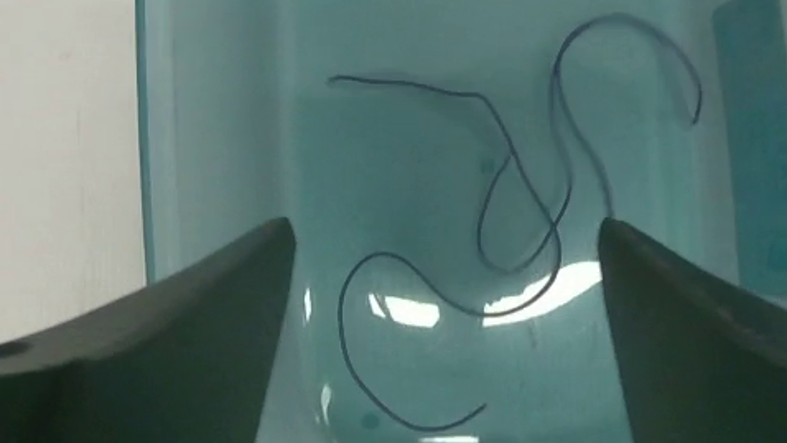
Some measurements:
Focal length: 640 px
From this vantage point, how far off is the tub at (167,15) in m? Return JSON. -> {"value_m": 0.245}
In the left-right direction, how far is the tub at (167,15) from the fingers in m? Return JSON. Count right as positive. -> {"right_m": -0.106}
